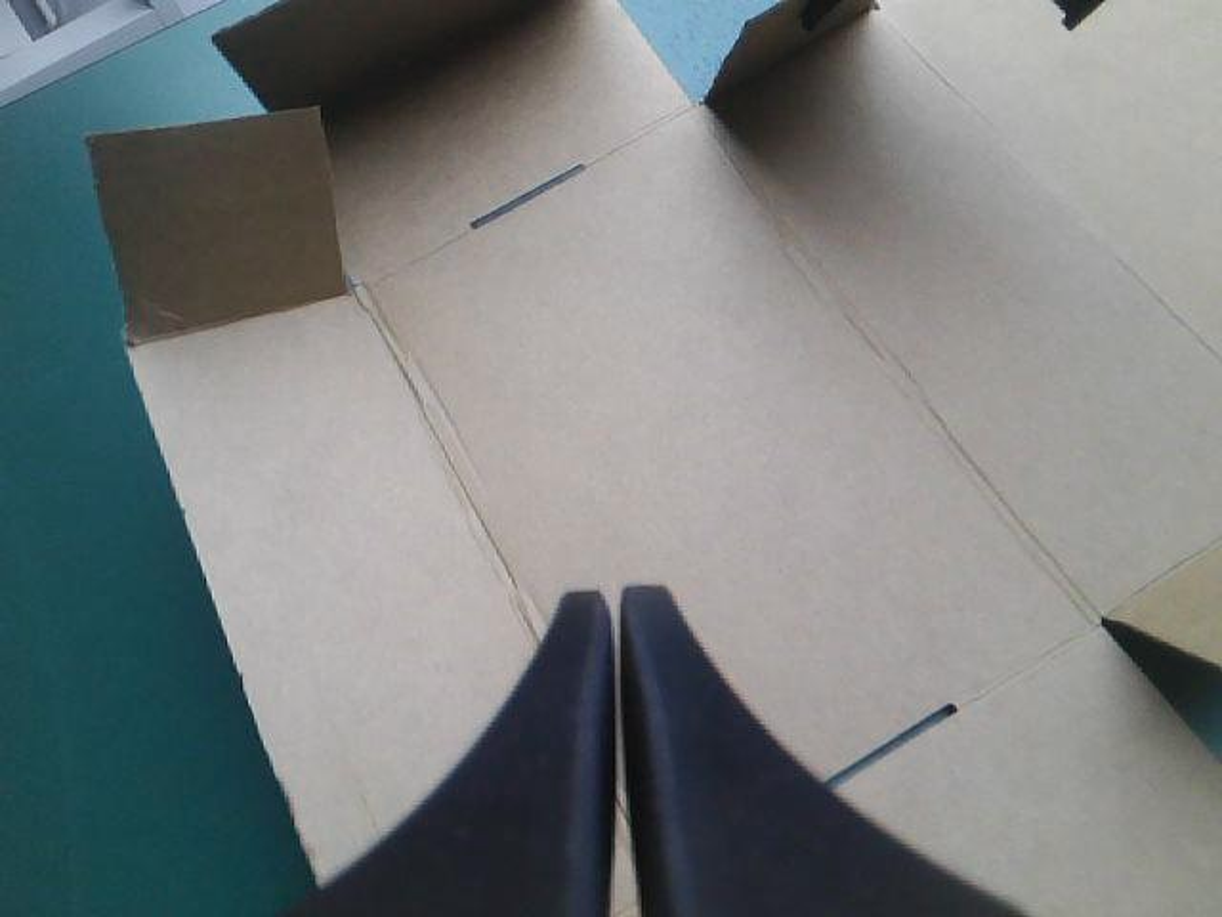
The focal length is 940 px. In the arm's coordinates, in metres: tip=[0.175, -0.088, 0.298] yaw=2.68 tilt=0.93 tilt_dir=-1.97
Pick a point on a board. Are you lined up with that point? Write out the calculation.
Board: at (726, 383)
Spot straight below the gripper: (674, 876)
Offset right in the image: about 0.035 m
Offset up in the image: about 0.192 m
Image right, in the arm's axes = (cos(yaw), sin(yaw)) = (cos(2.68), sin(2.68)) = (-0.895, 0.445)
Image up, in the arm's axes = (-sin(yaw), cos(yaw)) = (-0.445, -0.895)
Move = offset right * image right + offset up * image up = 0.035 * (-0.895, 0.445) + 0.192 * (-0.445, -0.895) = (-0.117, -0.156) m
New position = tip + move = (0.175, -0.088) + (-0.117, -0.156) = (0.058, -0.244) m
Length of the move = sqrt((-0.117)^2 + (-0.156)^2) = 0.195 m
Lined up (within 0.02 m)? 0.195 >= 0.02, so no
